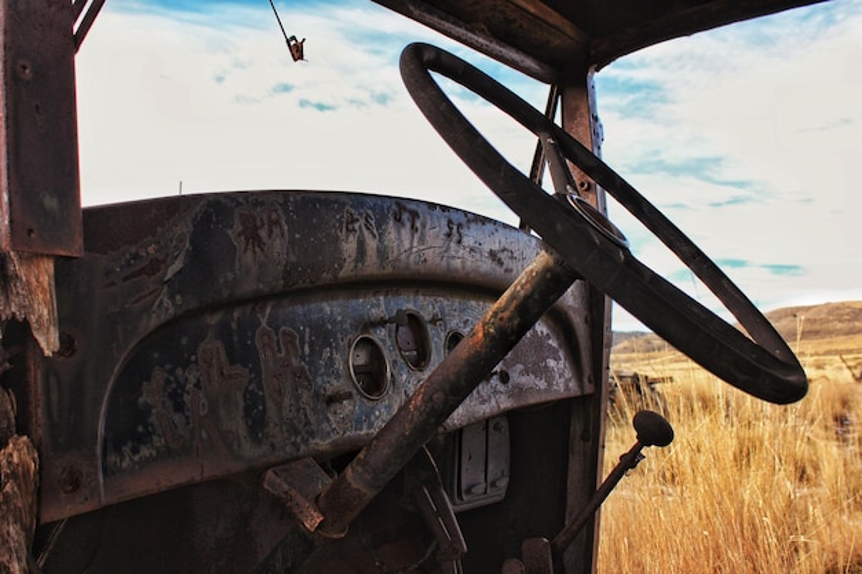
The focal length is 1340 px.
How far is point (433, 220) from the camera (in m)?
1.581
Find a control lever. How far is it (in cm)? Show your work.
Pixel: (628, 461)
Edge pixels: (554, 558), (663, 417)
Span in pixels = sqrt((663 - 554)^2 + (558 - 417)^2) = 178 px
True span: about 22.4 cm
Depth = focal length * true span / span in pixels = 1340 * 22.4 / 178 = 168.6 cm
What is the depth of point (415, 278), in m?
1.555
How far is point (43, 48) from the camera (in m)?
1.191
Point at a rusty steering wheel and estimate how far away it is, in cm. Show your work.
Pixel: (605, 240)
Edge pixels: (401, 55), (797, 399)
Span in pixels = sqrt((797 - 401)^2 + (399 - 55)^2) = 525 px
True span: about 44.4 cm
Depth = focal length * true span / span in pixels = 1340 * 44.4 / 525 = 113.3 cm
